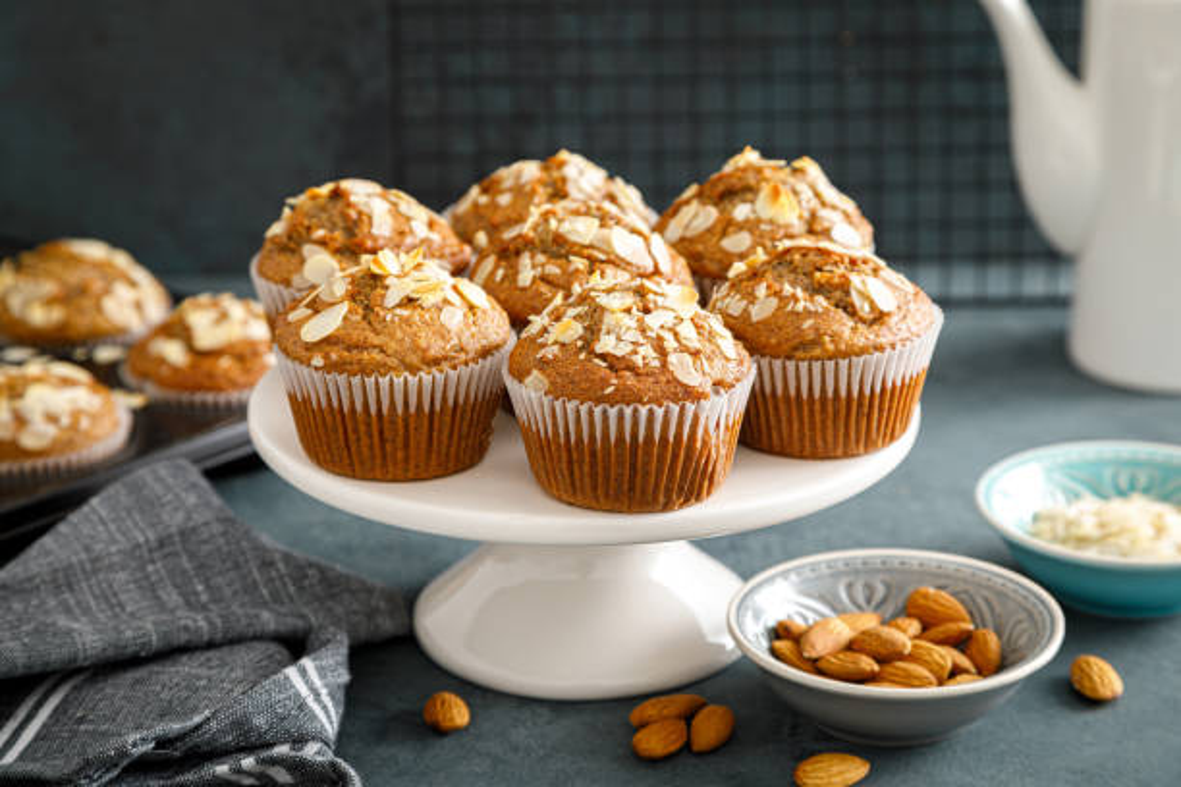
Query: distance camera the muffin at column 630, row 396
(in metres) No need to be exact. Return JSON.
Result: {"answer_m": 0.64}
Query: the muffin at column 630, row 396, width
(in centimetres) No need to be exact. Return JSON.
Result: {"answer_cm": 7}
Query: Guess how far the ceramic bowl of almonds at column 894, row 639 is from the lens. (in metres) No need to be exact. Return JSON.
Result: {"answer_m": 0.66}
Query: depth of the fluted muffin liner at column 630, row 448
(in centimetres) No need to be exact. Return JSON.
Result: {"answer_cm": 64}
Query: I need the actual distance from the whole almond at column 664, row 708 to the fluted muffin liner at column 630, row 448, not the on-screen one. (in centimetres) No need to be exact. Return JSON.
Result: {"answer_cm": 9}
